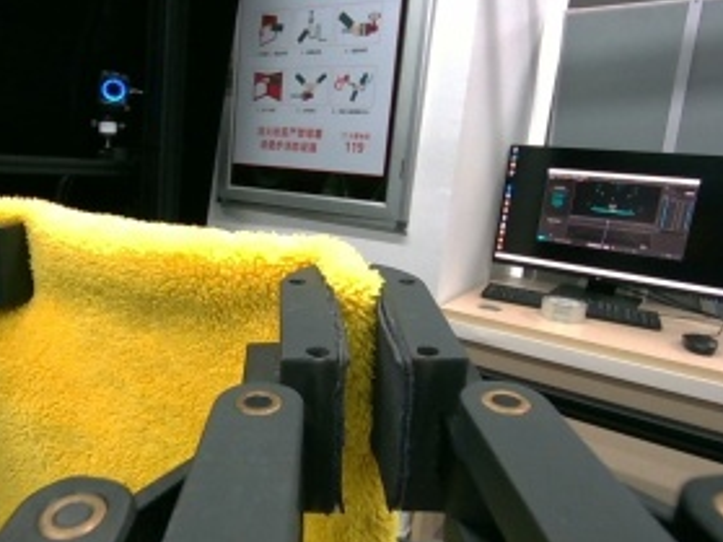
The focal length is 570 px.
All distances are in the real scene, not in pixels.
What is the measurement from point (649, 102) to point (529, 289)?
25.18 inches

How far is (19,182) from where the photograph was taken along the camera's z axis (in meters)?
1.260

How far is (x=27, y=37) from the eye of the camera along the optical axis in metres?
1.211

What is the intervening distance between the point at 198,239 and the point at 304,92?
1.480 meters

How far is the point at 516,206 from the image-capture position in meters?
1.743

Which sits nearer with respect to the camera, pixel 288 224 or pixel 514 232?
pixel 288 224

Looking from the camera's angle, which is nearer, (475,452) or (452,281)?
(475,452)

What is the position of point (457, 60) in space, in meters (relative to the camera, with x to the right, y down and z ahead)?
(0.221, -0.497, 1.371)

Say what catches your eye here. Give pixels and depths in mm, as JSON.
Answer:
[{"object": "towel", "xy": [138, 356], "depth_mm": 150}, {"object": "poster", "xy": [320, 71], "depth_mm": 1502}]

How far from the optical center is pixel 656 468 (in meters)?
1.287

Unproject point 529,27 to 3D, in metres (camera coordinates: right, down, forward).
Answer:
(0.483, -0.710, 1.708)

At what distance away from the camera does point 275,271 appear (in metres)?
0.123

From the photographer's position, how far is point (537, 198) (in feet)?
5.613

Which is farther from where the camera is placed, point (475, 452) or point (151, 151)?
point (151, 151)

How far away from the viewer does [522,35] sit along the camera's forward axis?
165.8cm

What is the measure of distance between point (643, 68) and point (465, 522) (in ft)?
6.406

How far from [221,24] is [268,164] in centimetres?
40.4

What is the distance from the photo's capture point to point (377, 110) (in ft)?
4.731
